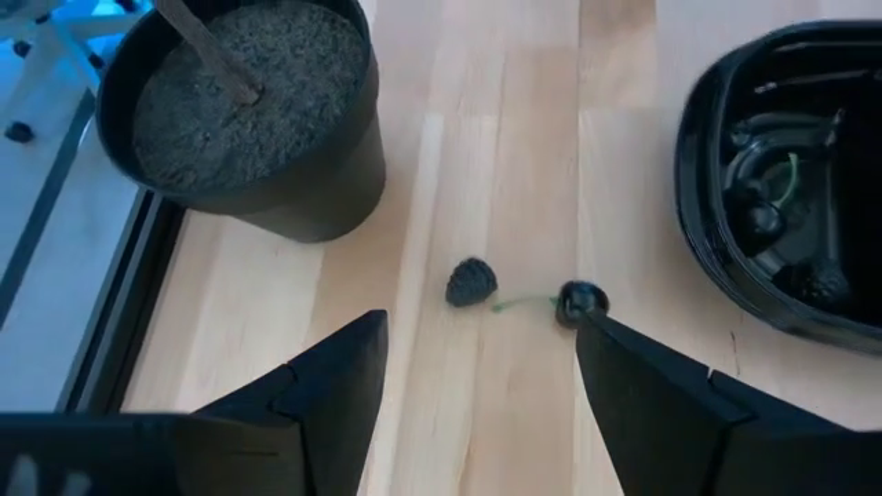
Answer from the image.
- If the image were rotated by four quarter turns, would the dark round cherry located at (583, 301) sit on the right or left?
= right
- For the dark round cherry located at (583, 301) to be deleted by the crop, which half of the frame should be trimmed off, left or right?
= right
